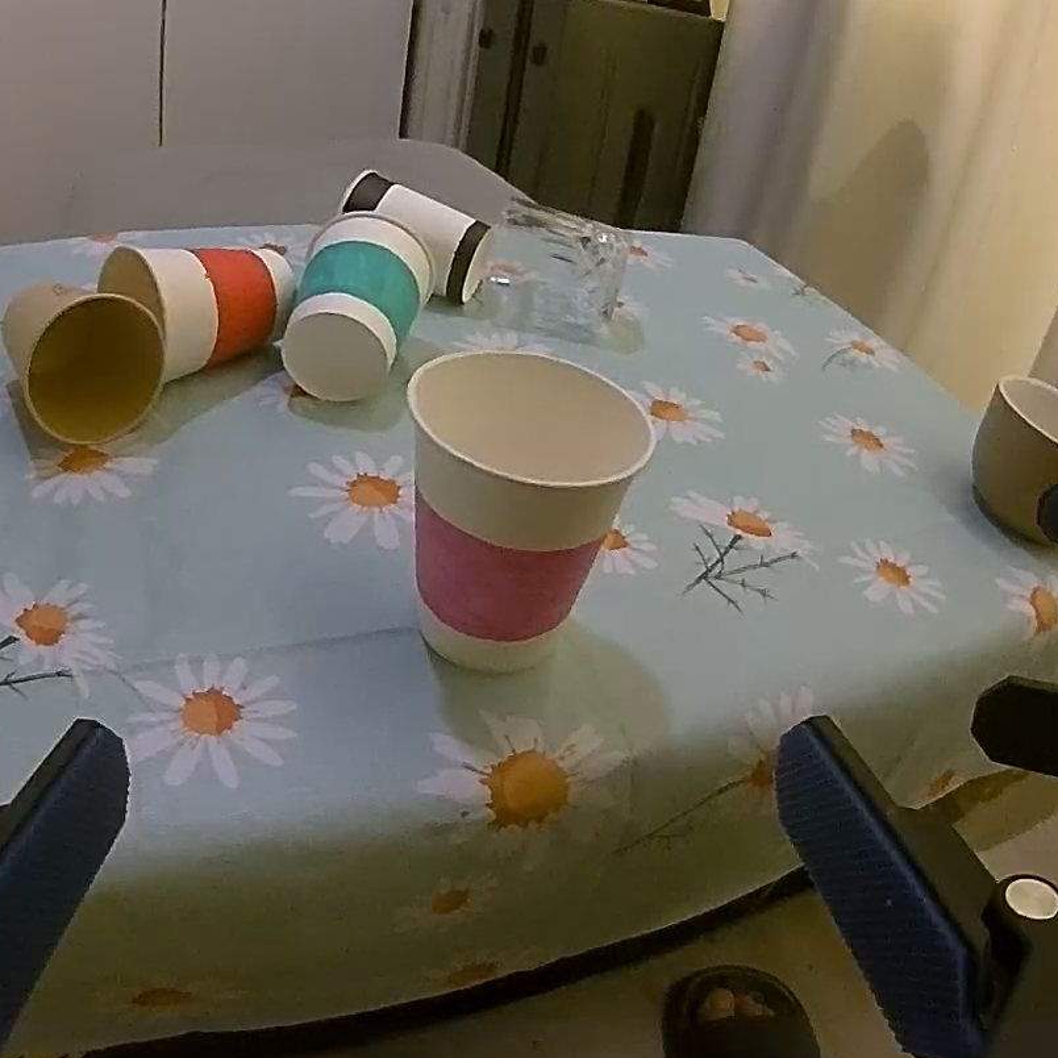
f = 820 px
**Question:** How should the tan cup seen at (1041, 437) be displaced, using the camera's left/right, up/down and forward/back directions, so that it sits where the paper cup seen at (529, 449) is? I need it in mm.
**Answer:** left: 288 mm, down: 17 mm, back: 80 mm

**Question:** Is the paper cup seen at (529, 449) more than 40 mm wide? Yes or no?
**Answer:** yes

